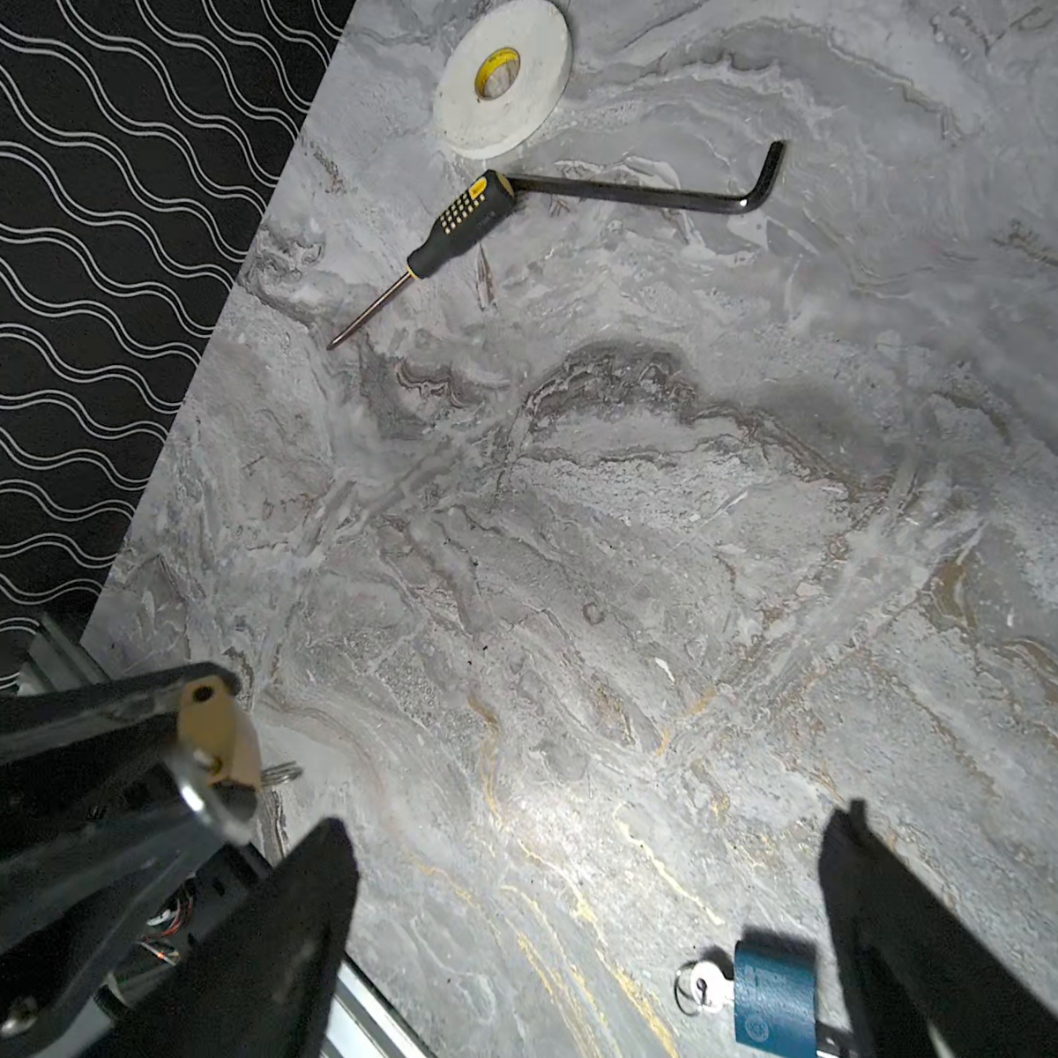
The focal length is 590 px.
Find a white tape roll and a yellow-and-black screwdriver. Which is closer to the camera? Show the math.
White tape roll: at (507, 68), depth ≈ 45.8 cm
Yellow-and-black screwdriver: at (484, 204), depth ≈ 40.9 cm
Compare the depths: 40.9 < 45.8
Closer to the camera: yellow-and-black screwdriver
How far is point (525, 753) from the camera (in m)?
0.345
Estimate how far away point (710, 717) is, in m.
0.306
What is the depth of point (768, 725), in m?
0.293
